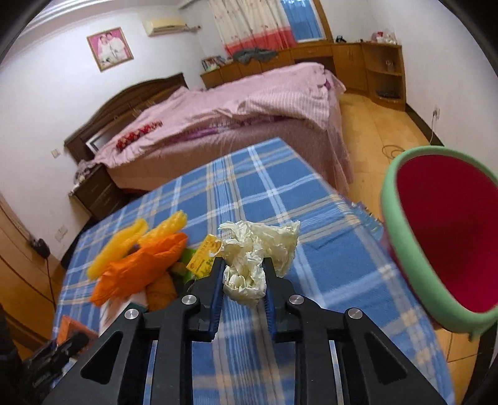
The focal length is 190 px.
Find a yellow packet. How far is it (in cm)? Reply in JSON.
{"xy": [204, 258], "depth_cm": 17.2}
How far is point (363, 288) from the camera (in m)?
0.124
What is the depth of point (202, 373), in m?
0.116
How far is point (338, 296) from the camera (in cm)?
12.9
